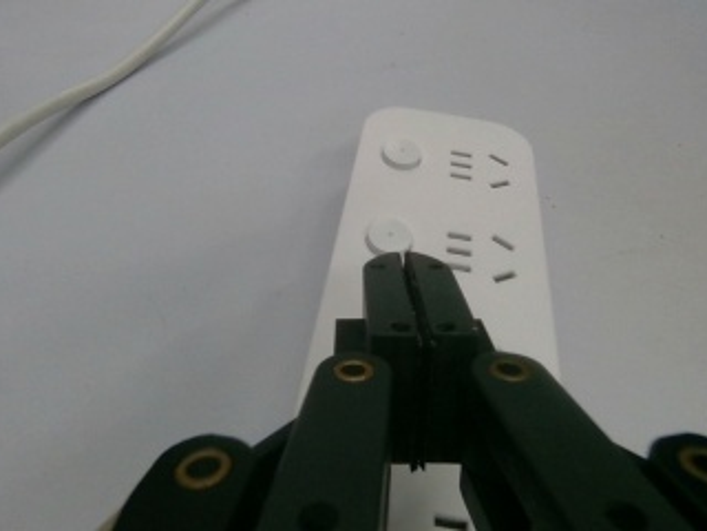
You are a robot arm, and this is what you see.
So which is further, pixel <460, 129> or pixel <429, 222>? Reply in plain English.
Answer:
I'd go with pixel <460, 129>.
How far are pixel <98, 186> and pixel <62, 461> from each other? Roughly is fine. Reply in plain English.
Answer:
About 111mm apart.
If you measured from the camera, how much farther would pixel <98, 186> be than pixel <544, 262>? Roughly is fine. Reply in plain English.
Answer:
About 44mm.
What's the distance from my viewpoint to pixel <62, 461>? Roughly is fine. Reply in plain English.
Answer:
Somewhere near 132mm.
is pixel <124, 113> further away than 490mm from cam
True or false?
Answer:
False.
